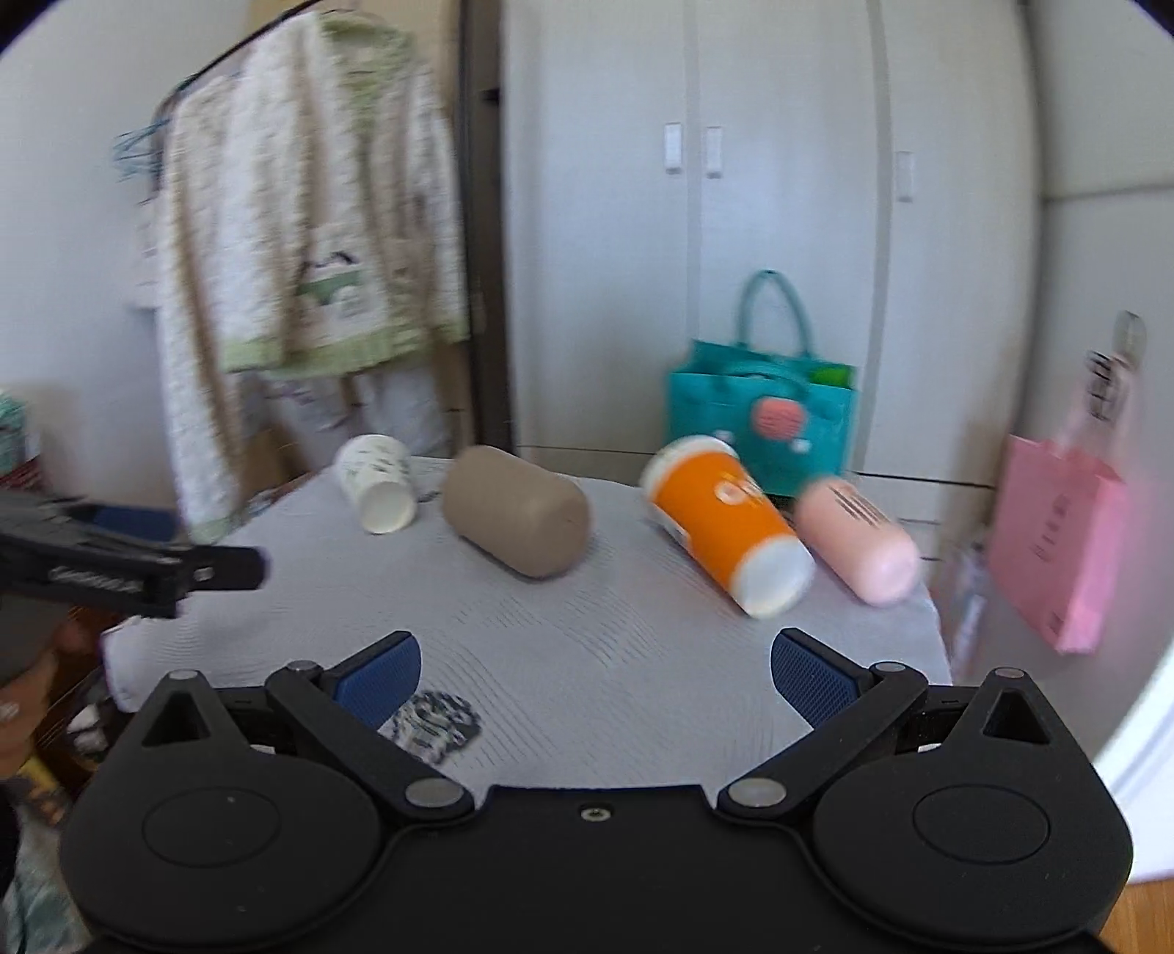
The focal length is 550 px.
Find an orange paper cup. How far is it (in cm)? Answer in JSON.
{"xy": [698, 488], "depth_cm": 39.5}
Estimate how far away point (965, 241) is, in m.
0.759
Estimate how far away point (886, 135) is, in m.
0.707
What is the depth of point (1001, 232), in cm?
72.6
